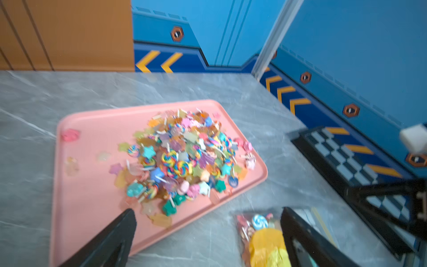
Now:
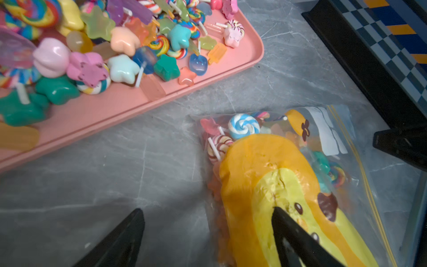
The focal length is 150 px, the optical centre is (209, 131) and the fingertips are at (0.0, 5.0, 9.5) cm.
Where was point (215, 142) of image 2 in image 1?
[245, 230]
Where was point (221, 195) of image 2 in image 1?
[250, 262]
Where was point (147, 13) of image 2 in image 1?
[212, 160]
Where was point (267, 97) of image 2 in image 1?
[271, 200]
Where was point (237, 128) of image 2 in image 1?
[256, 223]
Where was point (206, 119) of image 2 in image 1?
[240, 216]
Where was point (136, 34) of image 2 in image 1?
[208, 171]
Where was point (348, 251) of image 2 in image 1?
out of view
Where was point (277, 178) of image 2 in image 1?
[278, 254]
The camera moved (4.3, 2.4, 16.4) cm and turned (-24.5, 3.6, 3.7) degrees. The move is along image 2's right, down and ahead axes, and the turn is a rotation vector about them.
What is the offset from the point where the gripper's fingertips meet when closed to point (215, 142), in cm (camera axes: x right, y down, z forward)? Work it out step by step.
Match in image 1: (245, 230)
Lens distortion: small
Without the rotation = (245, 230) rotated by (24.5, -3.6, -3.7) degrees = (234, 152)
Parallax in x = 234 − 215 = 19 px
Pixels from centre = 234 − 209 = 25 px
Depth = (focal length × move right − pixels from centre × move ahead) / parallax = (150 × 4.3 − 25 × 16.4) / 19 = (645 − 410) / 19 = 235 / 19 = 12.4 cm
Right of the camera = (x − centre x) × depth / focal length = (215 − 209) × 12.4 / 150 = 0.5 cm
Down from the camera = (y − centre y) × depth / focal length = (142 − 131) × 12.4 / 150 = 0.9 cm
From the fingertips = (right, down, depth) − fingertips = (0.5, 0.9, 12.4) − (0.0, 5.0, 9.5) = (0.5, -4.1, 2.9) cm
Between the fingers? no
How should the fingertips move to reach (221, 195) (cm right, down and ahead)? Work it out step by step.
Match in image 1: (250, 262)
Lens distortion: small, but non-square pixels can throw off triangulation
Depth ≈ 10.9 cm
Right of the camera ≈ 0.9 cm
Down from the camera ≈ 4.4 cm
From the fingertips = (right, down, depth) − fingertips = (0.9, 4.4, 10.9) − (0.0, 5.0, 9.5) = (0.9, -0.6, 1.4) cm
Between the fingers? no
